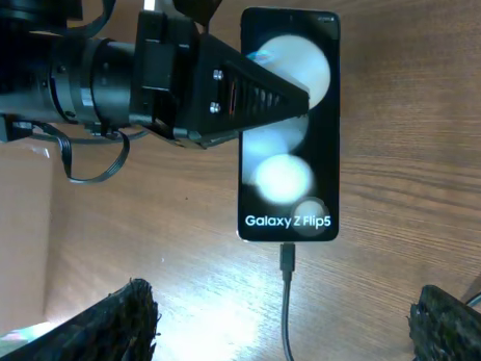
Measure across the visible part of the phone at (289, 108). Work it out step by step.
Actual size: about 16.4 cm
Edge pixels: (287, 241), (292, 9)
Size in pixels = sqrt((292 - 287)^2 + (241 - 9)^2) = 232 px
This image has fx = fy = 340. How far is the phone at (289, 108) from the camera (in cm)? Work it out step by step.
Distance = focal length * actual size / size in pixels = 340 * 16.4 / 232 = 24.0 cm
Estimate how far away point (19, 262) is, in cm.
74.3
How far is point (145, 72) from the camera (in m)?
0.185
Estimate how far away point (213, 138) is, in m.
0.228
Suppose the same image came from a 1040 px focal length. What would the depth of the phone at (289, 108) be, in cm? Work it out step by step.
Distance = focal length * actual size / size in pixels = 1040 * 16.4 / 232 = 73.5 cm
